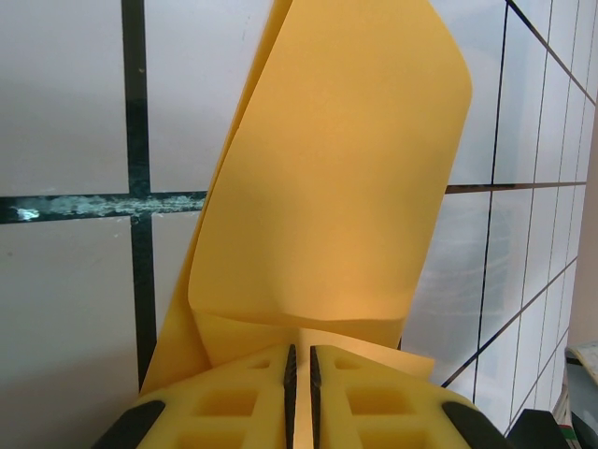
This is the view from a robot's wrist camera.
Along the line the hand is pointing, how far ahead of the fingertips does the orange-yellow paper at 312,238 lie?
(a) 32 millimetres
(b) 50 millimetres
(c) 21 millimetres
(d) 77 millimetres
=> (c) 21 millimetres
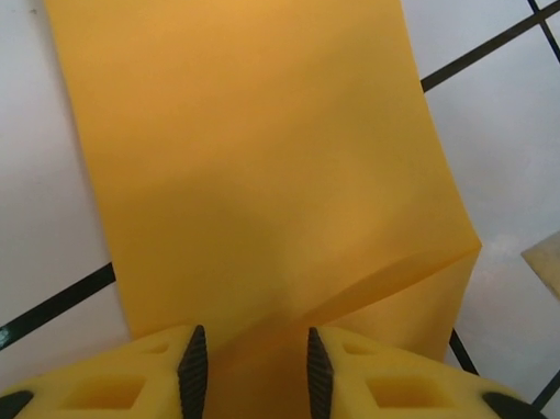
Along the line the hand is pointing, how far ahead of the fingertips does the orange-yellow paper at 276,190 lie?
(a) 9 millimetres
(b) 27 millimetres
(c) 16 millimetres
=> (b) 27 millimetres
